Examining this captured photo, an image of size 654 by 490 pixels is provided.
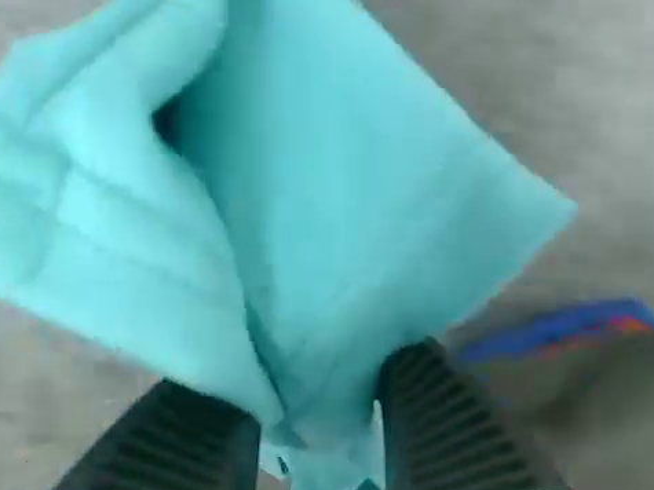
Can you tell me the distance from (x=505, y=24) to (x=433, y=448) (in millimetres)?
264

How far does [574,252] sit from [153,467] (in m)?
0.28

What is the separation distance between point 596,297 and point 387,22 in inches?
7.03

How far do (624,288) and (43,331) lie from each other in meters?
0.28

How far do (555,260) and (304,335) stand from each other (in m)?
0.23

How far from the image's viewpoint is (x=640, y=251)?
0.33 meters

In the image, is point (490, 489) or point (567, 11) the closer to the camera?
point (490, 489)

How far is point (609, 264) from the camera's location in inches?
12.67

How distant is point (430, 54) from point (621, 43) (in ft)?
0.36

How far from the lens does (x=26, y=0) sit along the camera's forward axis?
0.26 m

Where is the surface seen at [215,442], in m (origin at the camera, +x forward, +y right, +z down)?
(0.095, -0.016, 0.029)

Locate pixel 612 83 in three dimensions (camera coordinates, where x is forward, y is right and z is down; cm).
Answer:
(31.7, 15.1, -8.6)

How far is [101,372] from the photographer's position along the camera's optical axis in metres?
0.27

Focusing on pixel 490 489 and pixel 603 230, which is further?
pixel 603 230

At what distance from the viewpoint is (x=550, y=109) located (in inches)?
12.21

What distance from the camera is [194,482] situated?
86mm

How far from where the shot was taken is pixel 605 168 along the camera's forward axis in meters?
0.32

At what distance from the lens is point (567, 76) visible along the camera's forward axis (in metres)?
0.31

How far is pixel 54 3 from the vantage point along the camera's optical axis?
260 millimetres

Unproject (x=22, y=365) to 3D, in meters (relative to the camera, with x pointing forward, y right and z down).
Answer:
(0.265, -0.123, 0.049)
